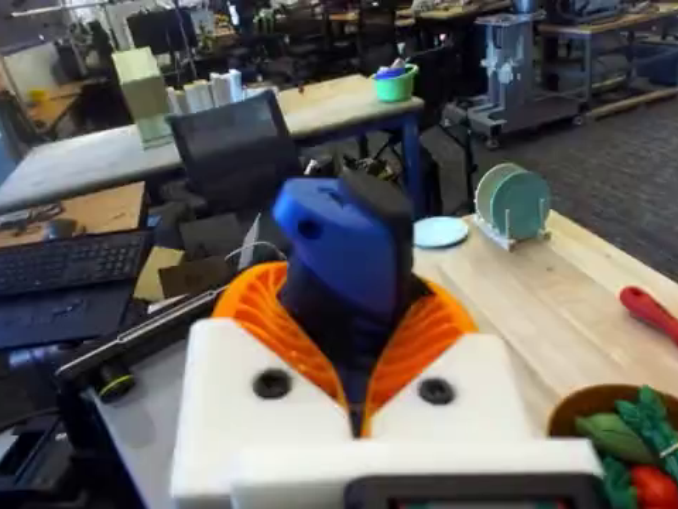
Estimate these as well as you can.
depth from camera for the point at <458, 149>
In metres, please. Roughly is fine.
I'd estimate 3.7 m.
Given the point at <79, 144> and the point at <424, 33>, return the one farther from the camera.
The point at <424, 33>, I'd say.
What depth would a depth sensor at the camera report for the point at <538, 181> in metres? Roughly is fine.
Around 0.9 m.
How far is the point at <538, 181> from the point at <79, 144> in metres? Roughly is fine.
Roughly 2.3 m in a straight line.
Less than 0.4 m from the camera: is that where the point at <520, 369> is? (yes/no)
No
I want to know how far the point at <584, 33> is from the camera. In metres, please. Roughly is fine.
Roughly 3.7 m from the viewpoint.
How long would a straight line from the point at <584, 33> to the point at <520, 369> be in metres? Roughly is fine.
Straight line: 3.8 m.
